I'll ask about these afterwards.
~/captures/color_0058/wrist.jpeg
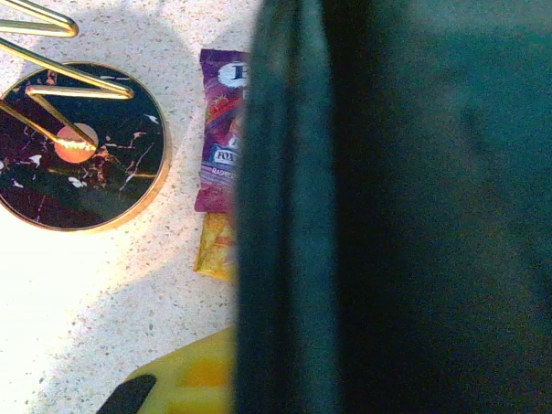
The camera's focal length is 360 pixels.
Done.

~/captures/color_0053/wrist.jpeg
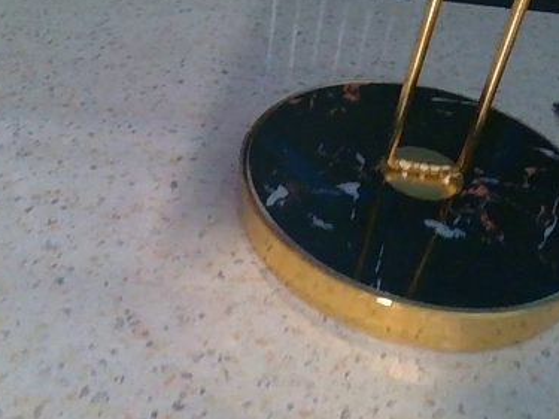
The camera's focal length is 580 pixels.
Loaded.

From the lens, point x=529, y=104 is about 34.9cm away.
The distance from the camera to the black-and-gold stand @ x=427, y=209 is 23.4cm.
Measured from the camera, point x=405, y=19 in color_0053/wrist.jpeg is 42.4cm away.
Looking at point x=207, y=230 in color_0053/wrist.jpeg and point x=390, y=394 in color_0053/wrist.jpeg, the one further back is point x=207, y=230 in color_0053/wrist.jpeg.
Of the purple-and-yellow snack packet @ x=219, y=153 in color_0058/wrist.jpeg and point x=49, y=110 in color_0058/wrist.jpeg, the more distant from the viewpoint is the purple-and-yellow snack packet @ x=219, y=153 in color_0058/wrist.jpeg.
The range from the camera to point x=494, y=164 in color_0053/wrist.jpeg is 26.2cm.
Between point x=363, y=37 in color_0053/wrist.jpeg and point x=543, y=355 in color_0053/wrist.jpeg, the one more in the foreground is point x=543, y=355 in color_0053/wrist.jpeg.
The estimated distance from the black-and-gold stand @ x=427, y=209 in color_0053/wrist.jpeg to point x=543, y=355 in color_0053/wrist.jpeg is 6.9cm.
